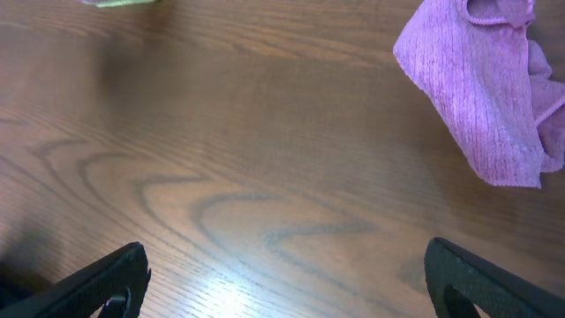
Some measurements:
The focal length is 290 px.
**Question:** I'd like the distance from the camera to the purple cloth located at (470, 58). [cm] Leave out the unit.
**Answer:** 24.7

**Question:** Should you shift left or right to be lined up with the purple cloth?
**Answer:** right

